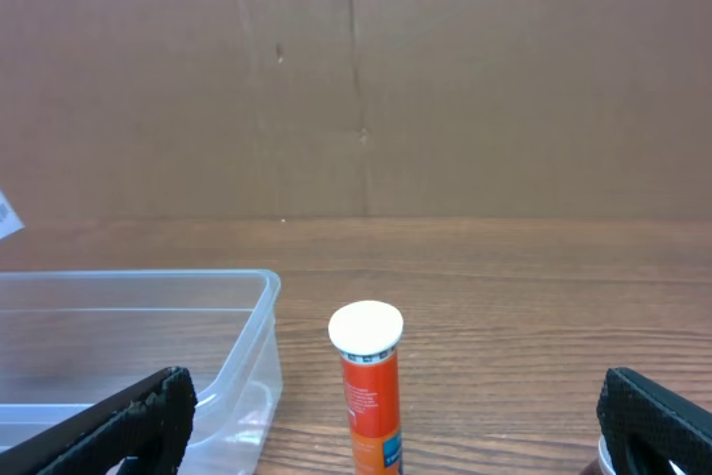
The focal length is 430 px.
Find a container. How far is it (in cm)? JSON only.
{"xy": [79, 330], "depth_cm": 36.7}
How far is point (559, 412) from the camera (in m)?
0.311
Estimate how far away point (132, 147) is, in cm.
63.0
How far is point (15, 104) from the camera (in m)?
0.618
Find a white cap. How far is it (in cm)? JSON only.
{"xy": [365, 323], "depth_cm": 19.9}
